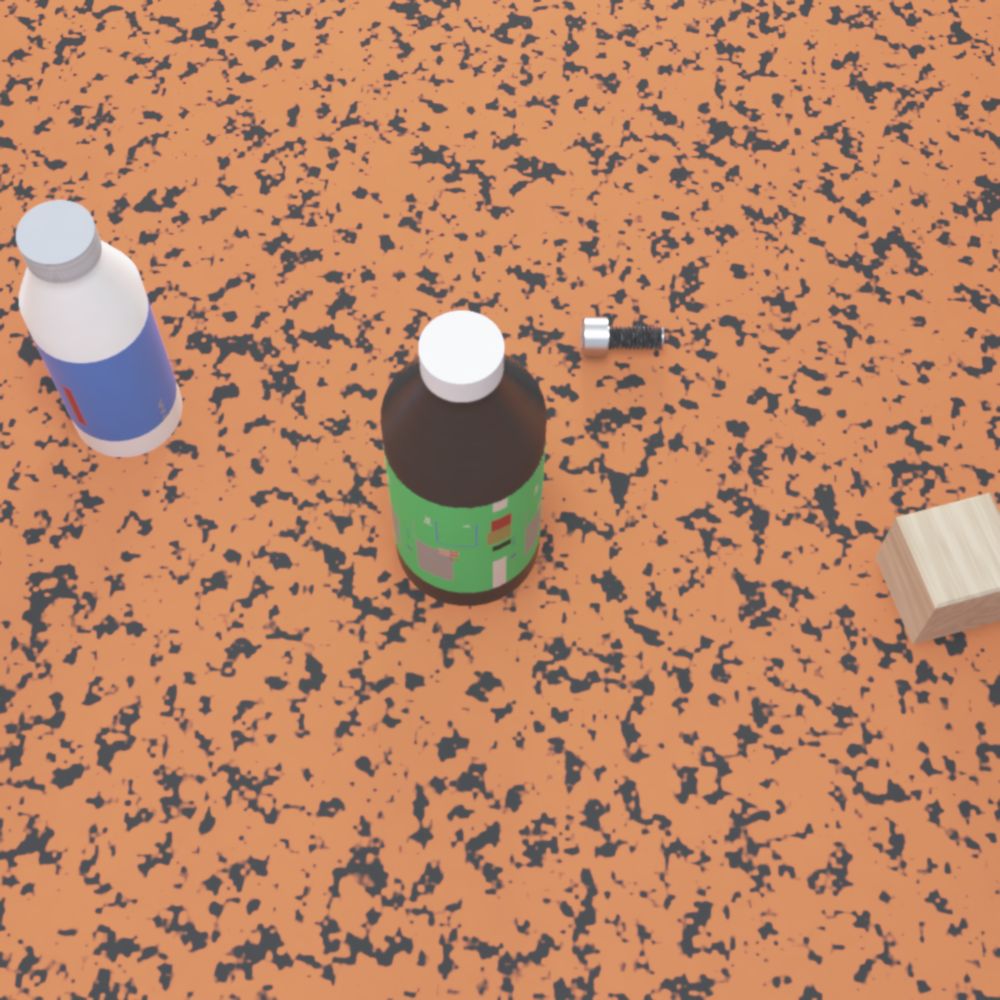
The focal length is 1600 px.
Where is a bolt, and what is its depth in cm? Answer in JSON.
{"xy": [617, 337], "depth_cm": 73.9}
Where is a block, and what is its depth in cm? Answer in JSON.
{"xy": [944, 567], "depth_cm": 65.5}
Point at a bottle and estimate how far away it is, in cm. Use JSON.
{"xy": [465, 463], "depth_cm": 58.7}
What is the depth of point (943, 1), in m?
0.85
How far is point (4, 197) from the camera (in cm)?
79.0
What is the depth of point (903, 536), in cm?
66.4
